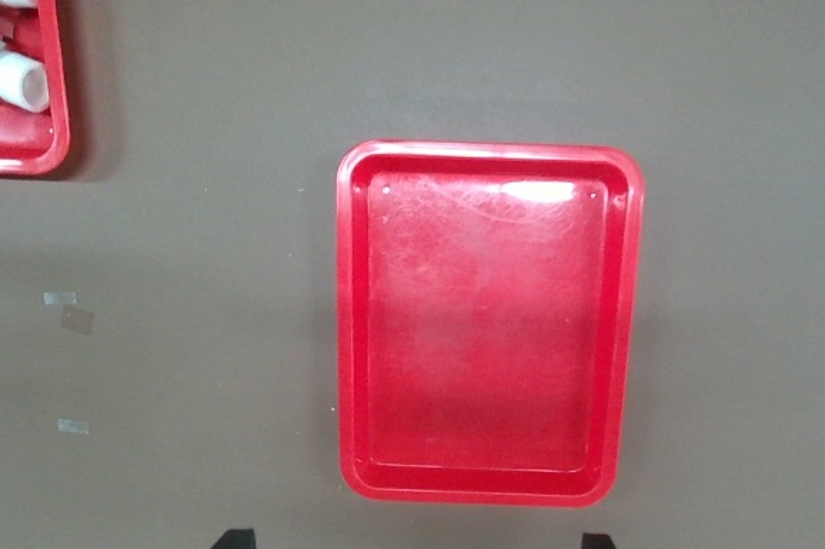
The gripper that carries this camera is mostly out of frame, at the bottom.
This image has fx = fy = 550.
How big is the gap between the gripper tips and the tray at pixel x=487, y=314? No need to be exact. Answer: I'd put it at 15 inches.
